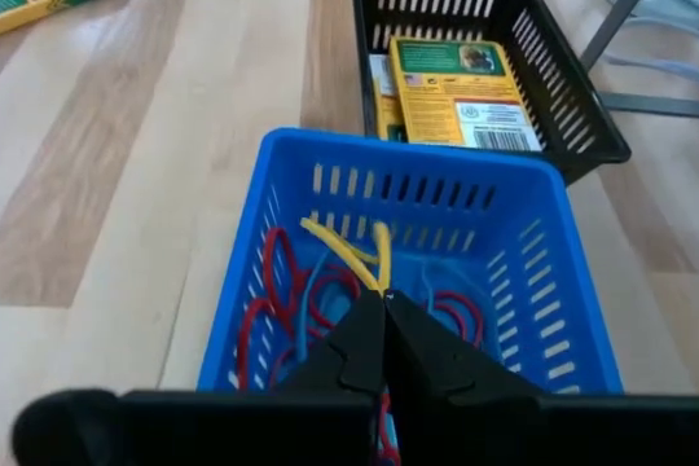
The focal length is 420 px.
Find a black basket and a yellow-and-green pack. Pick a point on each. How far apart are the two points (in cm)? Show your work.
Black basket: pixel (580, 137), depth ~ 19.8 cm
Yellow-and-green pack: pixel (462, 105), depth ~ 22.9 cm
Difference in the image plane ~ 5.3 cm
Depth difference = 22.9 - 19.8 = 3.1 cm
Straight-line distance = sqrt(difference in the image plane**2 + depth difference**2) = sqrt(5.3**2 + 3.1**2) = 6.1 cm
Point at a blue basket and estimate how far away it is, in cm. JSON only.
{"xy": [474, 209], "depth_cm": 17.6}
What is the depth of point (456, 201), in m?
0.174
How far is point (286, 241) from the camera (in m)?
0.166
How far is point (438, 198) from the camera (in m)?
0.174
